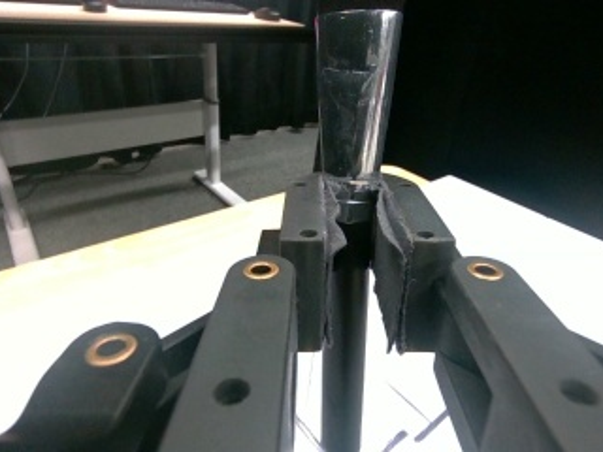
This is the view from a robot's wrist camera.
Estimate the distance that separates the surface at x=136, y=196 and the slim black stick at pixel x=347, y=311. Measure in centimetres. Tell me briefly. About 178 cm apart.
Estimate the distance that separates the surface at x=181, y=204 and the surface at x=306, y=221. Measure in centimetres. Tell me briefly. About 170 cm apart.
Estimate the distance that separates the surface at x=81, y=172 and the surface at x=196, y=162. Measure in centimetres. Tell me briefly. About 51 cm apart.
Estimate the distance that separates the surface at x=87, y=208 and the surface at x=230, y=19. Measure in centimetres. Tell me briefly. About 94 cm apart.
